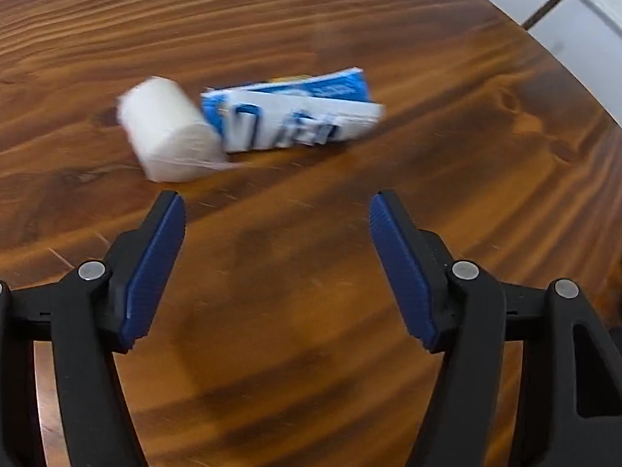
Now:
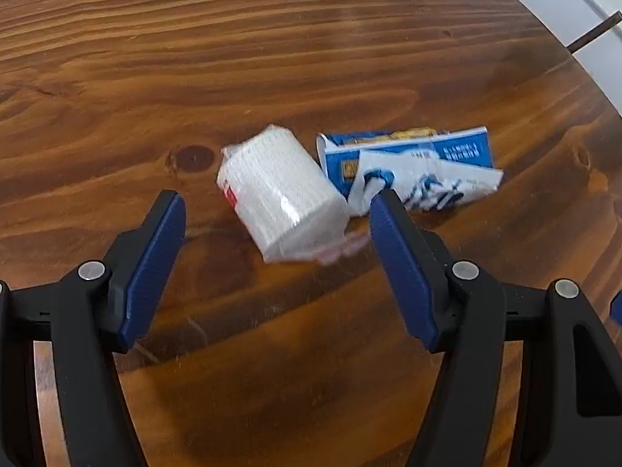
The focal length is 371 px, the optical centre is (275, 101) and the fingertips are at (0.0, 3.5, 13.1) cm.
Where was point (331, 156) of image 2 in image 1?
[209, 99]
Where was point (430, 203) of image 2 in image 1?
[307, 137]
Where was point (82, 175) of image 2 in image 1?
[29, 136]
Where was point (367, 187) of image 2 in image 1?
[240, 122]
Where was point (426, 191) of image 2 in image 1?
[298, 125]
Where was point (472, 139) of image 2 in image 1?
[346, 79]
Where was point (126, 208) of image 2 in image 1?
[59, 156]
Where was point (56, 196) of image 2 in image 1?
[10, 153]
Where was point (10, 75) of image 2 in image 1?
out of view
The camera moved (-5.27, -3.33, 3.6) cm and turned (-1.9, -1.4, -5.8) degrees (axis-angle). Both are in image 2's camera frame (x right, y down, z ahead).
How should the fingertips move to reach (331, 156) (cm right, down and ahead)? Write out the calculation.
Same point in image 1: (209, 99)
Lens distortion: small
Without the rotation = (209, 99) rotated by (1.9, 1.4, 5.8) degrees = (219, 81)
Shift in x = 219 - 331 = -112 px
Pixels from centre = 219 - 275 = -56 px
Depth = (focal length · move right - pixels from centre · move ahead) / shift = (371 · (-5.27) - (-56) · 3.6) / (-112) = (-1955.17 - (-201.6)) / (-112) = -1753.57 / (-112) = 15.7 cm
Right of the camera = (x - centre x) · depth / focal length = (331 - 275) · 15.7 / 371 = 2.4 cm
Down from the camera = (y - centre y) · depth / focal length = (156 - 101) · 15.7 / 371 = 2.3 cm
From the fingertips = (right, down, depth) - fingertips = (2.4, 2.3, 15.7) - (0.0, 3.5, 13.1) = (2.4, -1.2, 2.6) cm
Would closing now pinch that exact spot? no
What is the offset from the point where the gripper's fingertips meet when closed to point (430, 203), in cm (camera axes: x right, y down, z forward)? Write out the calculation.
Same point in image 1: (307, 137)
Lens distortion: too large to triangulate
Depth by eye ≈ 15.7 cm
Right of the camera ≈ 7.2 cm
Down from the camera ≈ 4.7 cm
From the fingertips = (right, down, depth) - fingertips = (7.2, 4.7, 15.7) - (0.0, 3.5, 13.1) = (7.2, 1.2, 2.6) cm
Would closing now pinch that exact spot? no
